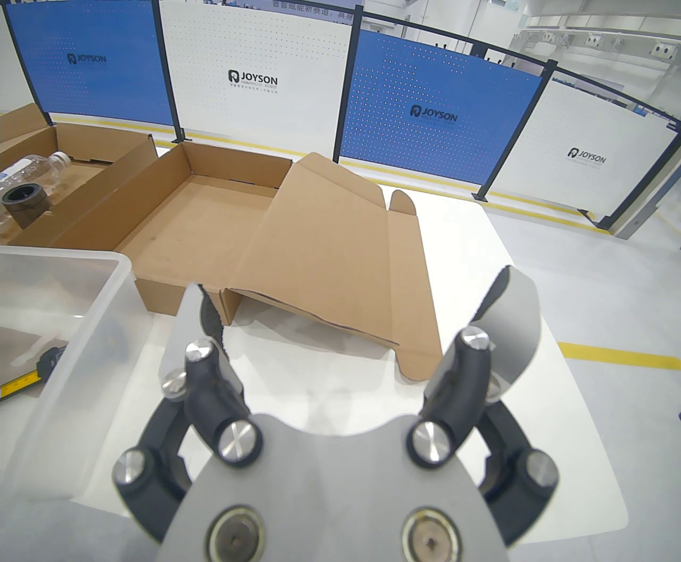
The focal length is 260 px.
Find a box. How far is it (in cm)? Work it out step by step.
Pixel: (315, 245)
Opposite edges: (101, 197), (429, 283)
Span in the image = √((429 - 101)² + (283 - 197)²) = 339 px
True span ≈ 47.9 cm
Distance from the camera = focal length · true span / span in the image = 260 · 47.9 / 339 = 36.7 cm
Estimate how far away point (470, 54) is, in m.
1.759
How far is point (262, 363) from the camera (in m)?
0.275
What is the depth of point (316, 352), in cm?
29.3
